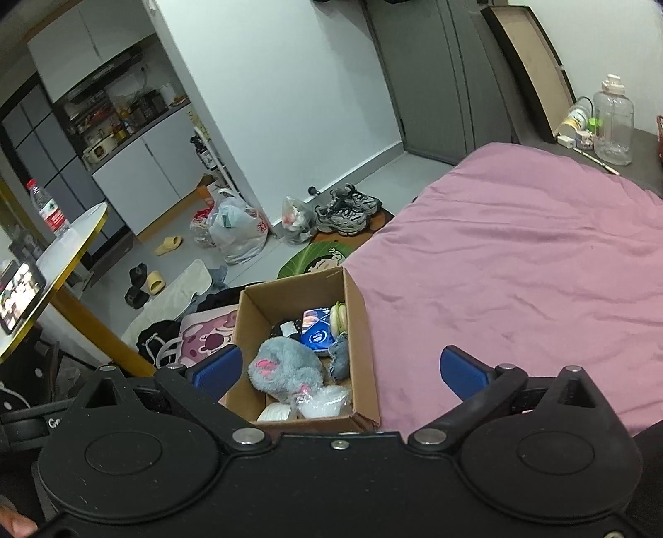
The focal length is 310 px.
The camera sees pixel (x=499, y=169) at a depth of 55.3 cm.
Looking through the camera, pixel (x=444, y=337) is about 37.9 cm away.
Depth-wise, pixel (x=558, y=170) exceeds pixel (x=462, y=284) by 6.7 cm.
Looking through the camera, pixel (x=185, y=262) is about 161.8 cm away.
